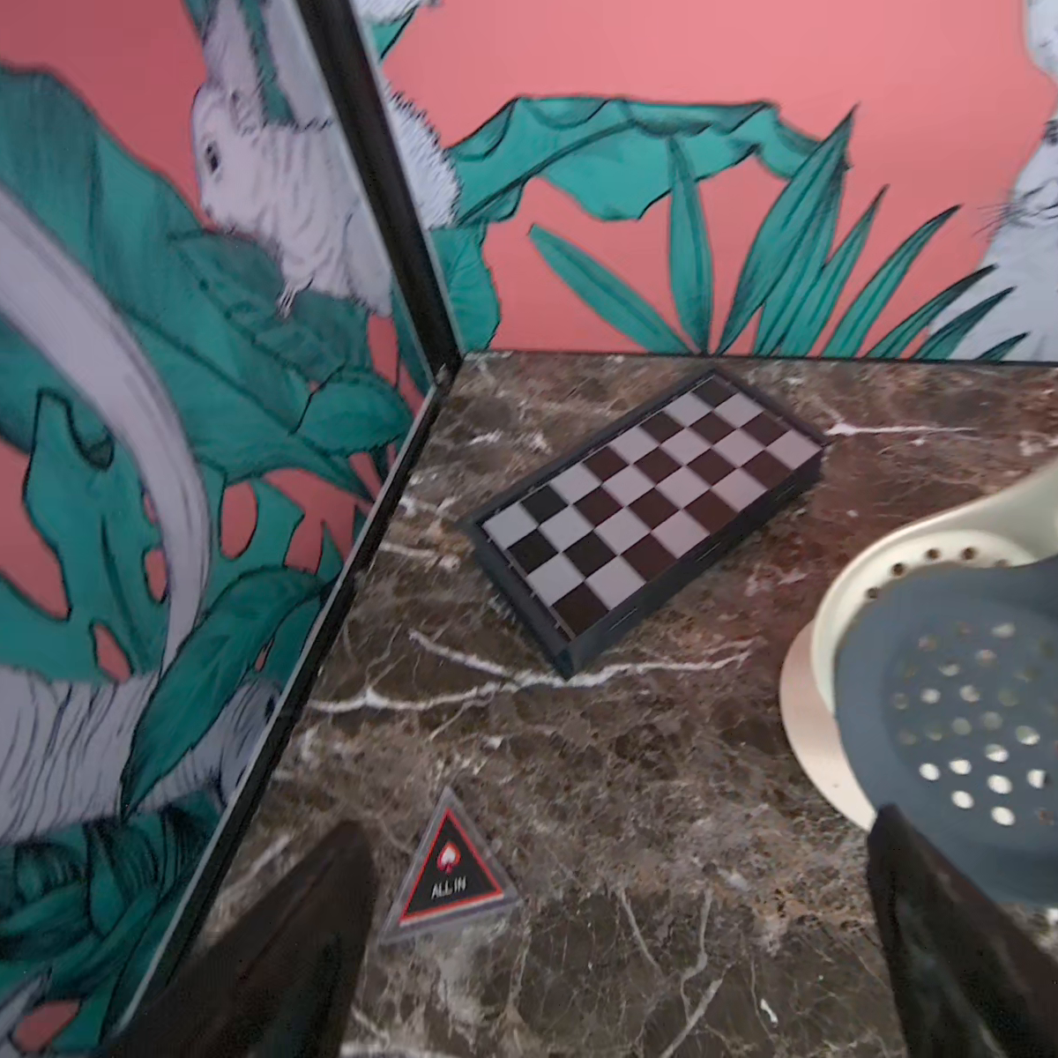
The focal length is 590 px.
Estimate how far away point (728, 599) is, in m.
0.40
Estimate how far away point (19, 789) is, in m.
0.26
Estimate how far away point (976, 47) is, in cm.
40.4
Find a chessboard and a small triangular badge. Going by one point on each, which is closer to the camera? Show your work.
Chessboard: at (592, 541), depth ≈ 39.2 cm
Small triangular badge: at (457, 887), depth ≈ 30.4 cm
Depths: 30.4 < 39.2
Closer to the camera: small triangular badge
